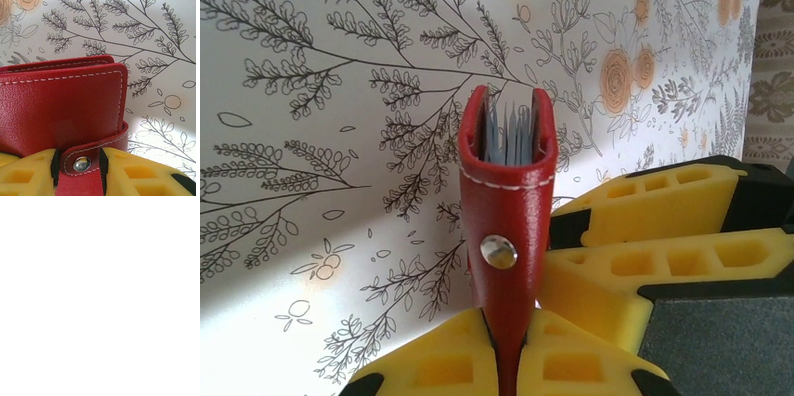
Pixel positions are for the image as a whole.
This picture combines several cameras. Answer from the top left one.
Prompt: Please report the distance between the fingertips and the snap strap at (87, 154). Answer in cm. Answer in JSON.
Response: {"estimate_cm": 0.6}

